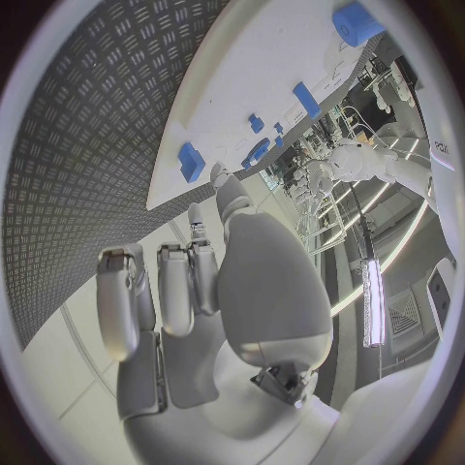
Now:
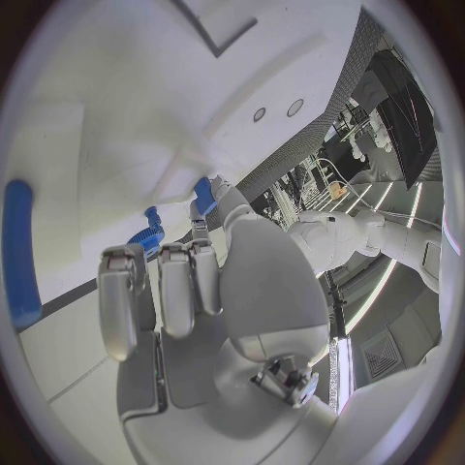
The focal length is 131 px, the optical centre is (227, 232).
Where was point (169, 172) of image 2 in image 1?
[294, 105]
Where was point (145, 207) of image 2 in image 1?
[276, 121]
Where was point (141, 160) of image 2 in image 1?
[295, 96]
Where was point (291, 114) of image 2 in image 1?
[334, 84]
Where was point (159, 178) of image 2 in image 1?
[291, 106]
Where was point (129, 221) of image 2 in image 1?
[268, 126]
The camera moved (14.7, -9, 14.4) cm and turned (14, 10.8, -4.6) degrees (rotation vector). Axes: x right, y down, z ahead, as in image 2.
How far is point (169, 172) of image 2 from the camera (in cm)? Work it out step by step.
In image 1: (294, 105)
Lens distortion: too large to triangulate
Depth ≈ 9.9 cm
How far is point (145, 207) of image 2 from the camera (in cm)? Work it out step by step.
In image 1: (276, 121)
Lens distortion: too large to triangulate
Depth ≈ 11.8 cm
